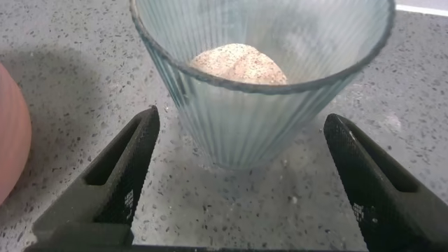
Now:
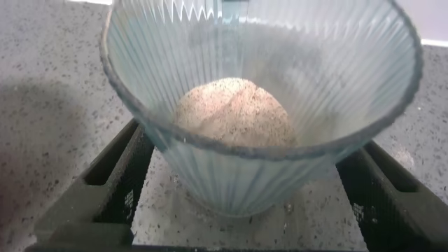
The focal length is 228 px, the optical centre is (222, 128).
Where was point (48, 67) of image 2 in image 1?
[60, 34]
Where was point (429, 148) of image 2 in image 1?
[416, 113]
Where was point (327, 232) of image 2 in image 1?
[317, 183]
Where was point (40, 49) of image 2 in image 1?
[50, 16]
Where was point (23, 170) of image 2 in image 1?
[48, 128]
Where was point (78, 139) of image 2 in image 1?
[95, 102]
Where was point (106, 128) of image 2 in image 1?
[119, 92]
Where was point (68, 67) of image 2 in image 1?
[79, 34]
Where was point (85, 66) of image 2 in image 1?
[95, 33]
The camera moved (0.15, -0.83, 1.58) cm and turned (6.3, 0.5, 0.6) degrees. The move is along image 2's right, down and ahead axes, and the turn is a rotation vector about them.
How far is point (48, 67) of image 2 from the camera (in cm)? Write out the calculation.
In image 1: (60, 34)
Lens distortion: small
Corrected for the turn = (60, 34) rotated by (-6.3, -0.5, -0.6) degrees = (62, 63)
Shift in x = 62 - 48 = 14 px
Pixels from centre = 62 - 222 = -160 px
Depth = (focal length * move right - pixels from centre * move ahead) / shift = (228 * 0.15 - (-160) * 1.58) / 14 = (34.2 - (-252.8)) / 14 = 287 / 14 = 20.5 cm
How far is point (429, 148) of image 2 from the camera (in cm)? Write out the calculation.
In image 1: (416, 113)
Lens distortion: small
Corrected for the turn = (416, 113) rotated by (-6.3, -0.5, -0.6) degrees = (412, 136)
Shift in x = 412 - 429 = -17 px
Pixels from centre = 412 - 222 = 190 px
Depth = (focal length * move right - pixels from centre * move ahead) / shift = (228 * 0.15 - 190 * 1.58) / (-17) = (34.2 - 300.2) / (-17) = -266 / (-17) = 15.6 cm
